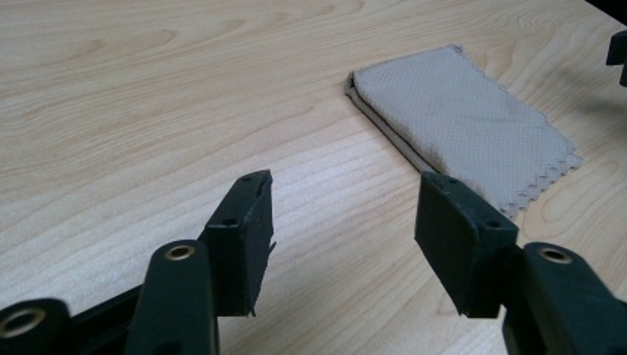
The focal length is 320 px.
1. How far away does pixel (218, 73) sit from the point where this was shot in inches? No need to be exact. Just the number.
8
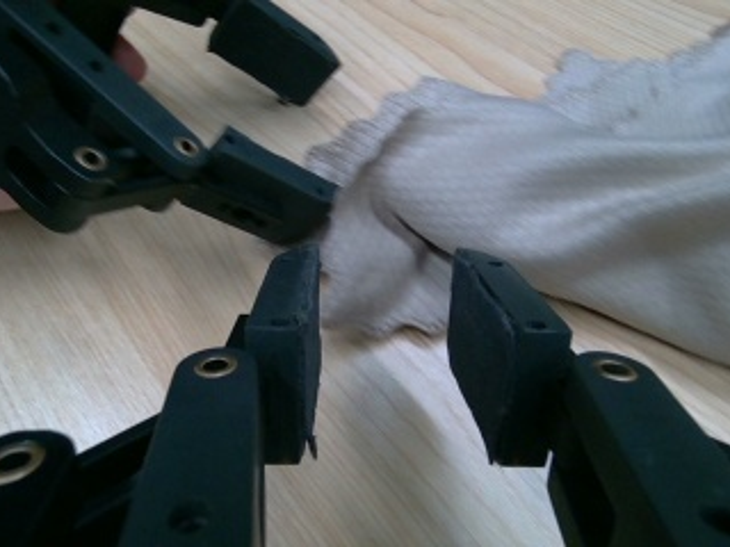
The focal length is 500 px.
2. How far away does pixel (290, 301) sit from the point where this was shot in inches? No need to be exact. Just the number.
3
